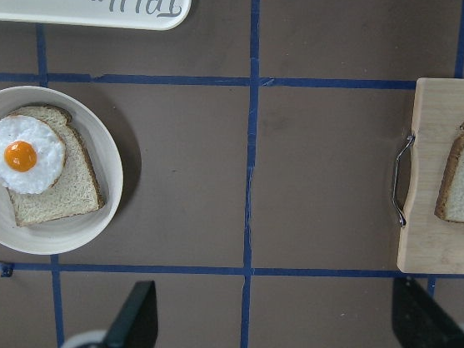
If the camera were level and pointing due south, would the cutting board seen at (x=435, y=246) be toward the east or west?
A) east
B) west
B
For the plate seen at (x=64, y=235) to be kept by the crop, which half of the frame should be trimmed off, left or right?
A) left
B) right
B
